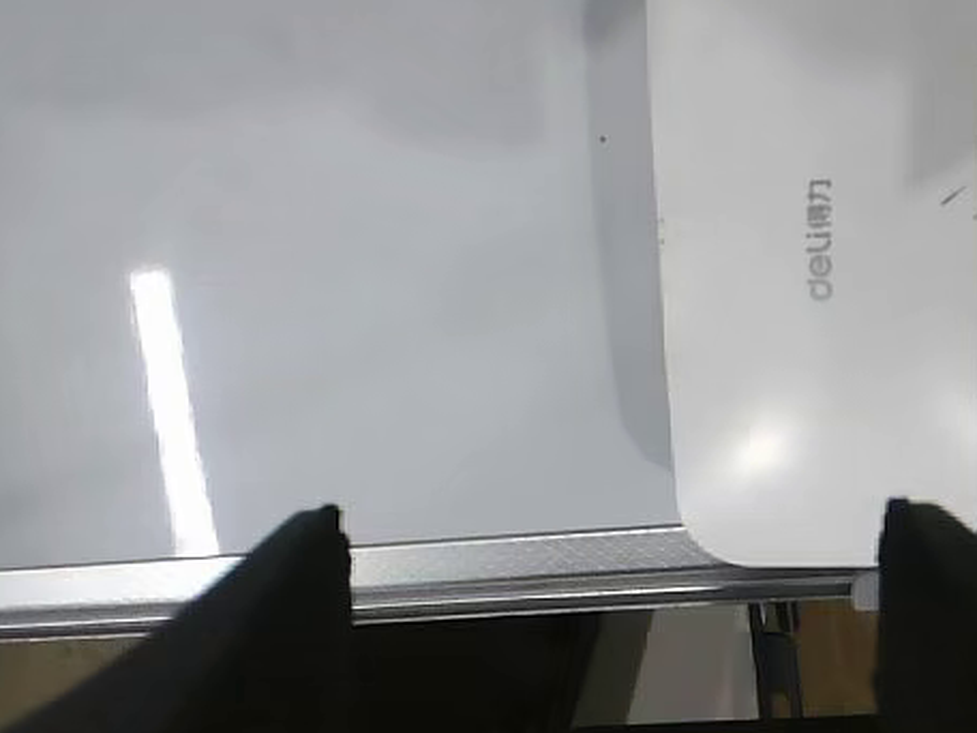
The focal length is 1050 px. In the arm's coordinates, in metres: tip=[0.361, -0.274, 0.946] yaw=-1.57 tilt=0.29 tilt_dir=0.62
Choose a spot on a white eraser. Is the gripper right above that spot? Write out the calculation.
White eraser: pixel (821, 223)
Where the gripper would land: (678, 385)
Offset right in the image ≈ 0.028 m
Offset up in the image ≈ 0.033 m
Image right, in the arm's axes = (cos(yaw), sin(yaw)) = (cos(-1.57), sin(-1.57)) = (0.001, -1.000)
Image up, in the arm's axes = (-sin(yaw), cos(yaw)) = (1.000, 0.001)
Move = offset right × image right + offset up × image up = 0.028 × (0.001, -1.000) + 0.033 × (1.000, 0.001) = (0.033, -0.028) m
Goal = tip + move = (0.361, -0.274) + (0.033, -0.028) = (0.394, -0.302) m
Distance to move = √(0.033² + (-0.028)²) = 0.043 m
Lined up (within 0.02 m)? 0.043 ≥ 0.02, so no
